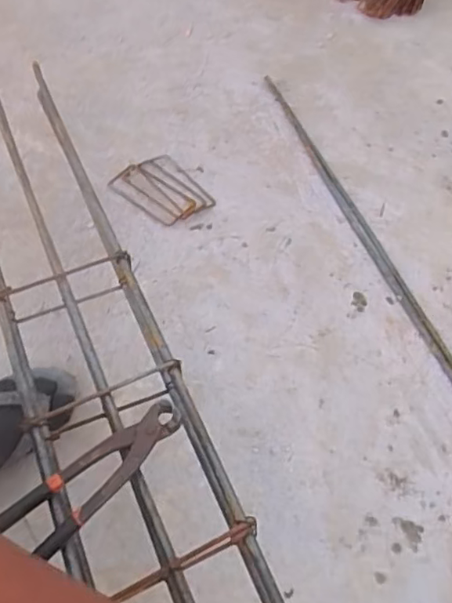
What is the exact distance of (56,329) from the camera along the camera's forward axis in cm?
78.8

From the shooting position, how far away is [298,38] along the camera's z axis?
134.2 cm

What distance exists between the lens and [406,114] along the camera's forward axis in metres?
1.179

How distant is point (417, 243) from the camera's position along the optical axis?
3.133 ft

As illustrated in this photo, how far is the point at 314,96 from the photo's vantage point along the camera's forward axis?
1198 millimetres

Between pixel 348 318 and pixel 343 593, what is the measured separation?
368mm

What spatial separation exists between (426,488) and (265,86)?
880 mm

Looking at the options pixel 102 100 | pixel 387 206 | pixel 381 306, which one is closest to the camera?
pixel 381 306

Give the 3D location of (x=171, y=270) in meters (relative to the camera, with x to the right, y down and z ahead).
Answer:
(-0.091, -0.053, 0.914)

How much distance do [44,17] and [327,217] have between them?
3.164 feet

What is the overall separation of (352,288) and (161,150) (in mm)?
503

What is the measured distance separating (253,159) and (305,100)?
241 mm

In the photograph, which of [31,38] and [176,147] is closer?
[176,147]

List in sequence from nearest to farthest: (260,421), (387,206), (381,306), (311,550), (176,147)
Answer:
(311,550) < (260,421) < (381,306) < (387,206) < (176,147)

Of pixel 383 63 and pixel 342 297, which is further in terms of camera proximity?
pixel 383 63

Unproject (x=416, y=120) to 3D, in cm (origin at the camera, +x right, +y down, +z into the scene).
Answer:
(42.7, -40.4, 116.3)

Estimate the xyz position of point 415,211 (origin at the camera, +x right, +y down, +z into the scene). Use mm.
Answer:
(359, -170, 1001)

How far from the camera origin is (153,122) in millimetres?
1175

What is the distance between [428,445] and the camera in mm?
768

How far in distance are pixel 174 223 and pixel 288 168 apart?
260 mm

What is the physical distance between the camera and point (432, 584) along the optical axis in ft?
2.239

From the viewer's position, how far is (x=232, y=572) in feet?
2.127

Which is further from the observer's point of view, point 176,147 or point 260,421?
point 176,147
